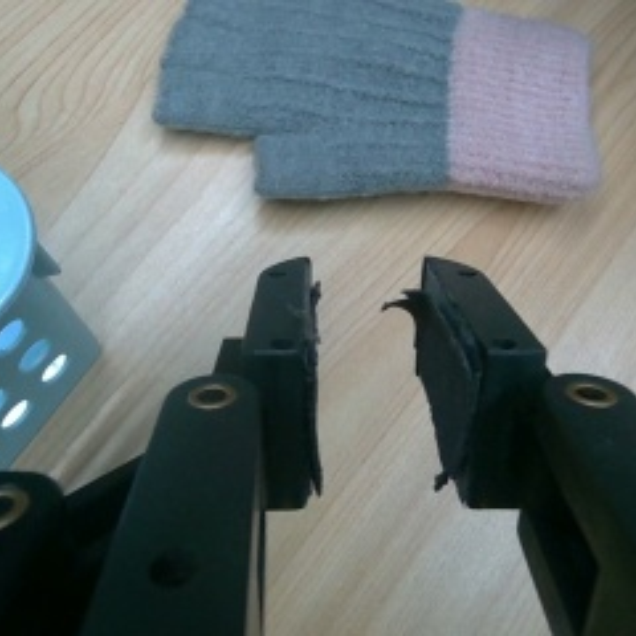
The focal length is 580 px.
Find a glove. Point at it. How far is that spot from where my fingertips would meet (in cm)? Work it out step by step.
Where the fingertips would meet: pixel (354, 293), depth ≈ 10.8 cm
Glove: pixel (382, 102), depth ≈ 20.7 cm
Forward = object depth − fingertip depth = 20.7 − 10.8 = 9.9 cm
Right of the fingertips ≈ 1.5 cm
Down from the fingertips ≈ -7.3 cm
Straight-line distance = √(forward² + right² + down²) = √(9.9² + 1.5² + (-7.3)²) = 12.4 cm
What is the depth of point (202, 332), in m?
0.18
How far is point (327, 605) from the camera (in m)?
0.16
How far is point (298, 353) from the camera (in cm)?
8.3
